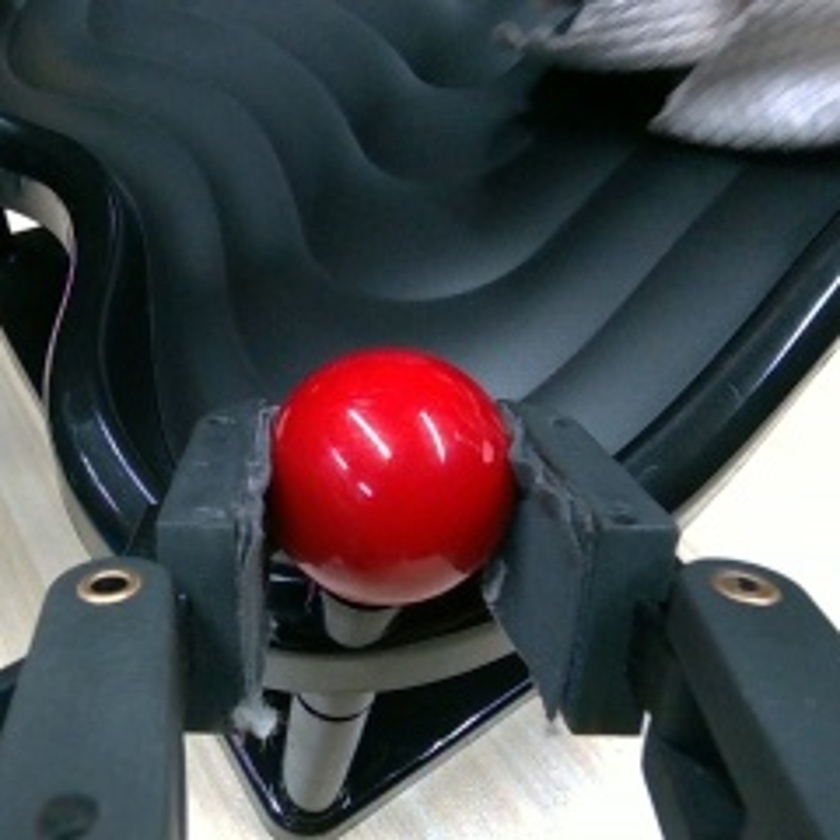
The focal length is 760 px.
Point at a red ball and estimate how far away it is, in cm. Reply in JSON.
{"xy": [390, 481], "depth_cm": 8.4}
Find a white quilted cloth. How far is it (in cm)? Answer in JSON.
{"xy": [824, 71], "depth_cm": 14.4}
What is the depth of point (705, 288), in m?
0.15
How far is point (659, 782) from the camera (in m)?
0.07
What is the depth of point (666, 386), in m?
0.14
